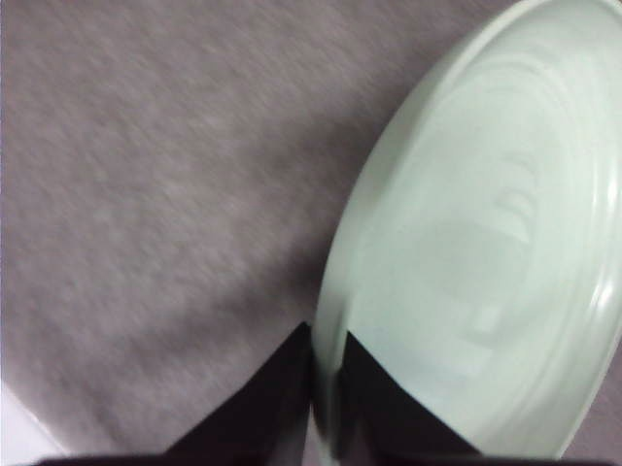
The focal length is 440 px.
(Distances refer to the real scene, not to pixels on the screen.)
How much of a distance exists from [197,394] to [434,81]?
0.144m

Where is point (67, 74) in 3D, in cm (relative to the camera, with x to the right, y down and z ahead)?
(-8.2, -5.1, 14.4)

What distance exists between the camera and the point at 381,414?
0.258 feet

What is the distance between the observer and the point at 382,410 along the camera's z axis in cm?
8.0

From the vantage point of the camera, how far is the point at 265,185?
16.8cm

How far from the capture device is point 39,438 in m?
0.158

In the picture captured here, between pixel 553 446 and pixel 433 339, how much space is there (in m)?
0.092

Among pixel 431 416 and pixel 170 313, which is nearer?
pixel 431 416

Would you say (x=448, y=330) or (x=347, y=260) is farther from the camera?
(x=448, y=330)

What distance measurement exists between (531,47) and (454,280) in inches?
3.10

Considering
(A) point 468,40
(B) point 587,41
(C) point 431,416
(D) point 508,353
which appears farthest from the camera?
(D) point 508,353

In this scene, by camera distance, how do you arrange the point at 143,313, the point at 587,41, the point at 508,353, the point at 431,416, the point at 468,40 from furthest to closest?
the point at 508,353 → the point at 143,313 → the point at 587,41 → the point at 468,40 → the point at 431,416

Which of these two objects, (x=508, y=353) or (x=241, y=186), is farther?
(x=508, y=353)

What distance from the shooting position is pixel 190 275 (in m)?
0.166

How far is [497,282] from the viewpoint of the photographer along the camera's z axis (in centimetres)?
17.4

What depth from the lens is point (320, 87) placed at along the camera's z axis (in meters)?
0.167

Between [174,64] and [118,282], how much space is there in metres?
0.079

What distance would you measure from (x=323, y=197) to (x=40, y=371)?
0.120 meters

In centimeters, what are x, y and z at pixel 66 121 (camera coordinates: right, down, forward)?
(-8.3, -3.6, 14.6)

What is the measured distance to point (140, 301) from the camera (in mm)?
162

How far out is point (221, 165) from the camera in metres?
0.162

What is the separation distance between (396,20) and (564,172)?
0.291 ft

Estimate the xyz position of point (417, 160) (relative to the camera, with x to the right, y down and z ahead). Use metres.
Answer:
(0.028, -0.021, 0.127)
